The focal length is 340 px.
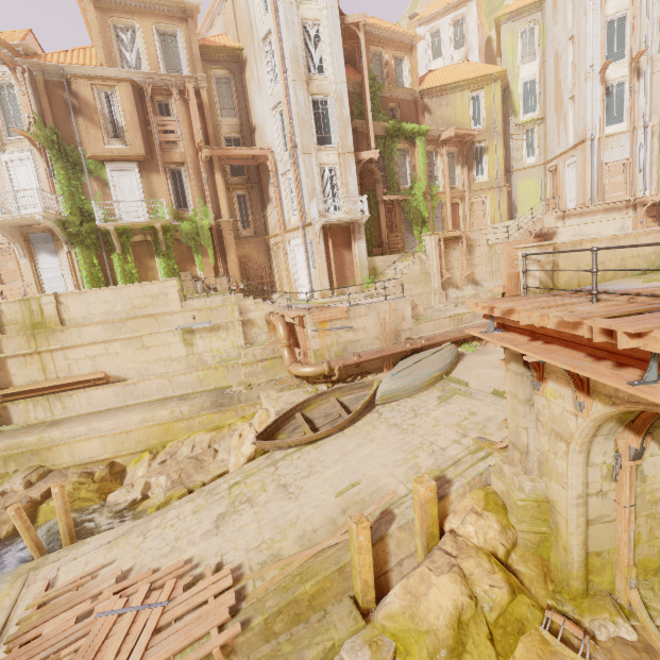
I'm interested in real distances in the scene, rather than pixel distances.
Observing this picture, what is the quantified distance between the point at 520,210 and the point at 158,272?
30.1 m

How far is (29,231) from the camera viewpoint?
1861 centimetres

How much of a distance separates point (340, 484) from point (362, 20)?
975 inches

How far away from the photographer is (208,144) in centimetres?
2131

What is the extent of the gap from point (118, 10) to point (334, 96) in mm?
12668

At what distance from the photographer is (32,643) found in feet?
25.5

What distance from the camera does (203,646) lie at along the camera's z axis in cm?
661

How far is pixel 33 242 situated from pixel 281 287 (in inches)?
566

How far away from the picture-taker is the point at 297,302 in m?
21.2

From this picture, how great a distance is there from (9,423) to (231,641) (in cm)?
1520

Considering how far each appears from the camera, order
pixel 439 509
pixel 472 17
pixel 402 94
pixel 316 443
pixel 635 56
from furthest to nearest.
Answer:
pixel 472 17
pixel 402 94
pixel 635 56
pixel 316 443
pixel 439 509

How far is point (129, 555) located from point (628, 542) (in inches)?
492

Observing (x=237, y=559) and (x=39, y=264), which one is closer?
(x=237, y=559)

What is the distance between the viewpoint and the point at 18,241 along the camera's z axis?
60.3 ft

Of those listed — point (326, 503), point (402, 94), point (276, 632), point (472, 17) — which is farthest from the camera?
point (472, 17)

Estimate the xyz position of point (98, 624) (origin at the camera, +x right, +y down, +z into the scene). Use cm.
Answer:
(-527, 669, 769)

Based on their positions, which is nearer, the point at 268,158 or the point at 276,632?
the point at 276,632

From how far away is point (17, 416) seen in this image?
15.2 metres

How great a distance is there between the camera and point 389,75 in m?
26.7

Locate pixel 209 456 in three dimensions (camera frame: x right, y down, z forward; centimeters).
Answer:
(-497, 523, 1403)

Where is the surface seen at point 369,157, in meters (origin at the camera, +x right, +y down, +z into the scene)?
(2.44, -10.72, 21.20)

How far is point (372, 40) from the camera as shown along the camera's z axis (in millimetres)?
25719

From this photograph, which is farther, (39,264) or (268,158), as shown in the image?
(268,158)
